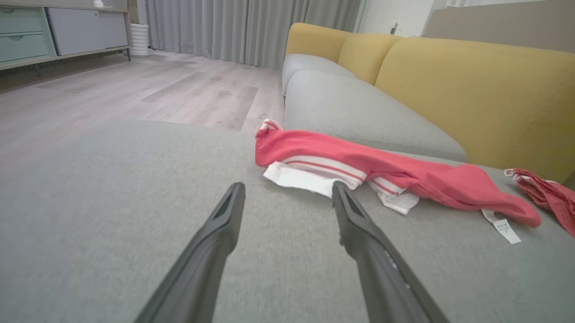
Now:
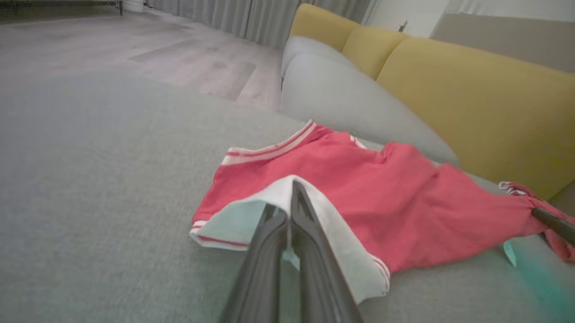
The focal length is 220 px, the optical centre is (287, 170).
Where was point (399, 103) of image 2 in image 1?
[399, 105]
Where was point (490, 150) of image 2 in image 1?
[497, 138]
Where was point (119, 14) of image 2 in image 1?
[128, 60]
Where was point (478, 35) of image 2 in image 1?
[468, 25]
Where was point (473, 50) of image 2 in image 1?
[465, 43]
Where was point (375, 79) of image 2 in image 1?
[374, 84]
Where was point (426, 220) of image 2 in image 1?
moved
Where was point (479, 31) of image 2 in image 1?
[469, 22]
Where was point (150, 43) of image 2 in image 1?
[159, 82]
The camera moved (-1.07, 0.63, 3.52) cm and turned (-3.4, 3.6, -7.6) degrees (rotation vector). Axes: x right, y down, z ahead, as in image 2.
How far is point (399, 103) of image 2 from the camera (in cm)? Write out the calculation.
Same point in image 1: (399, 105)
Lens distortion: small
Without the rotation = (399, 105) rotated by (3.4, -3.6, 7.6) degrees = (392, 107)
Shift in x = 392 - 399 = -7 px, too small to triangulate
Estimated depth ≈ 95.7 cm
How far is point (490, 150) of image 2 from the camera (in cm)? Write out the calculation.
Same point in image 1: (497, 138)
Lens distortion: too large to triangulate
Estimated depth ≈ 65.8 cm
